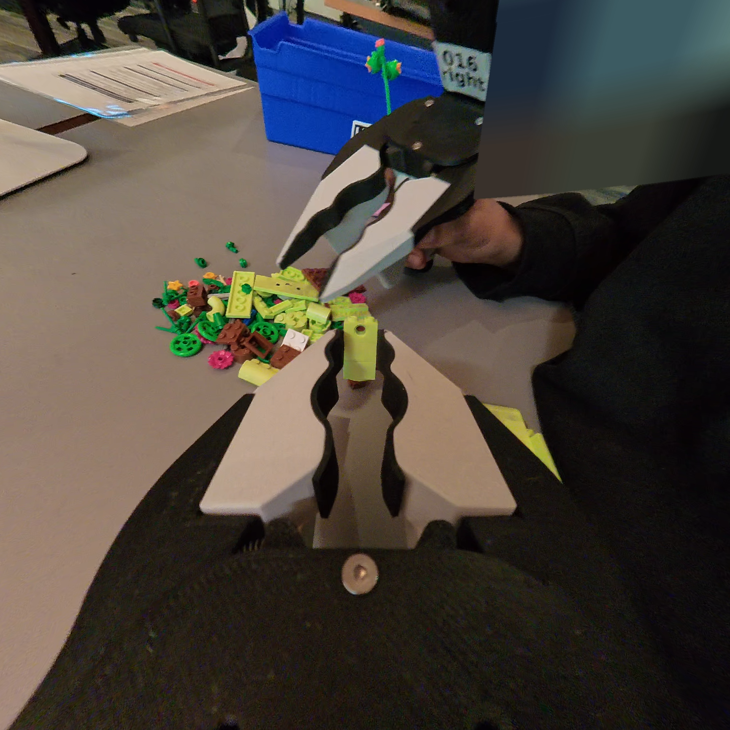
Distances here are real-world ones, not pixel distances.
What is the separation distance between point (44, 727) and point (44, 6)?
9.693ft

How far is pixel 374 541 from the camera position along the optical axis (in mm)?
159

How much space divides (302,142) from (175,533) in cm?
49.9

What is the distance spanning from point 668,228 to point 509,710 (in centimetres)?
27.9

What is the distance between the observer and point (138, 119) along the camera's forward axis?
1.261ft

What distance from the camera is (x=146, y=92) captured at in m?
0.437

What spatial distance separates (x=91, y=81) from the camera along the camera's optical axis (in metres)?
0.424

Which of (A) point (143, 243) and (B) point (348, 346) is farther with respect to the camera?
(A) point (143, 243)

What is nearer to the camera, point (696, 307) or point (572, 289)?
point (696, 307)

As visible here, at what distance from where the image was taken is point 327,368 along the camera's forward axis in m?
0.106

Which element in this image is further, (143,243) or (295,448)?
(143,243)

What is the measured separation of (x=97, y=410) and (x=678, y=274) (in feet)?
1.141

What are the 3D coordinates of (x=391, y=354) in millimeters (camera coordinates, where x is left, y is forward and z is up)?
(-10, 118, 4)

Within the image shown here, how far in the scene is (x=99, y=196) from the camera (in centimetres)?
28.3

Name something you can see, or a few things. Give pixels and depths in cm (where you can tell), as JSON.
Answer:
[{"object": "green flower stem", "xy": [384, 75]}, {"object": "blue bin", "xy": [327, 87], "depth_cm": 36.8}]

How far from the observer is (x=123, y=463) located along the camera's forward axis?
0.159 meters

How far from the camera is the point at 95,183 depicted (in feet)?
0.962

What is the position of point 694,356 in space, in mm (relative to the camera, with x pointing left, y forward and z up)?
(-180, 167, 5)
